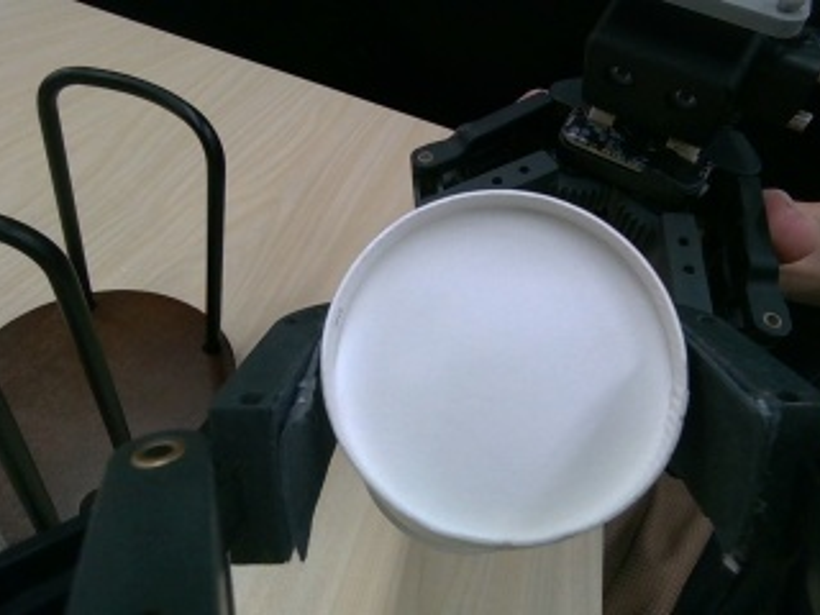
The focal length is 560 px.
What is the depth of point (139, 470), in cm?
6.3
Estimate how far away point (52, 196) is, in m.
0.328
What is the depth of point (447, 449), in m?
0.079
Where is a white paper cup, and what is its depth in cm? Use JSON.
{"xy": [503, 365], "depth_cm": 8.2}
